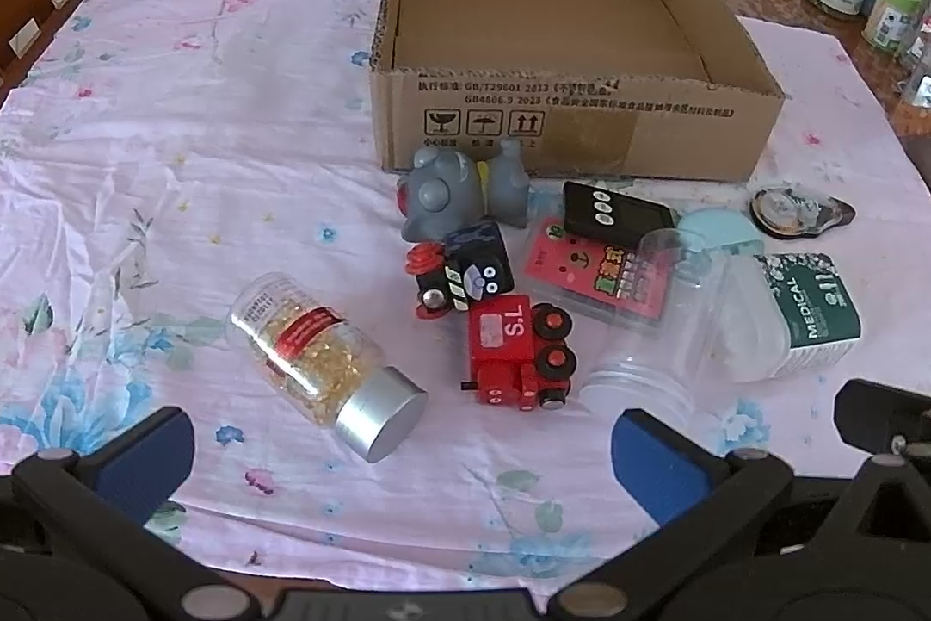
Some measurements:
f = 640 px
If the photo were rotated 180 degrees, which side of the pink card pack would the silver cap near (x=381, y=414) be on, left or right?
Right
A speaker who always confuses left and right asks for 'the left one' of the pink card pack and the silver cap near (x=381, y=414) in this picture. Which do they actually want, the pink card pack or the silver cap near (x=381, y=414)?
The pink card pack
